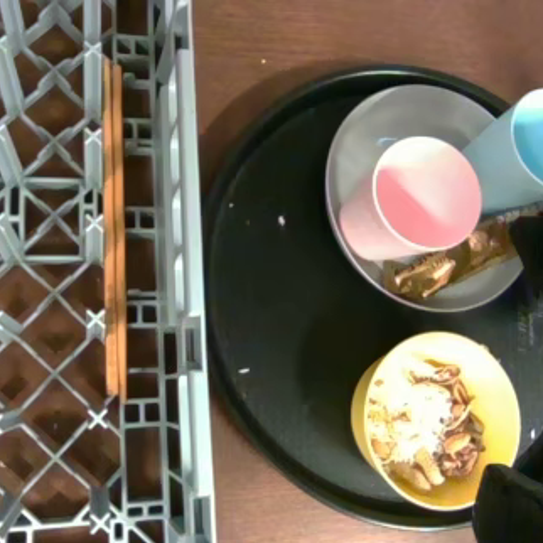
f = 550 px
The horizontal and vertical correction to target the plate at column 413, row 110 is seventeen centimetres right and two centimetres up.
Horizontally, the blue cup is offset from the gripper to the right.
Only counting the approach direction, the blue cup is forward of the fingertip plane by thirty-three centimetres.
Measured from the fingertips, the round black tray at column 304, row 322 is thirty-three centimetres away.
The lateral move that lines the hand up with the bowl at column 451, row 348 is eighteen centimetres right.
